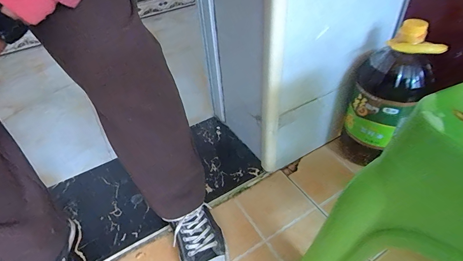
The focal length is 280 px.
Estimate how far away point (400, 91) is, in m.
0.607
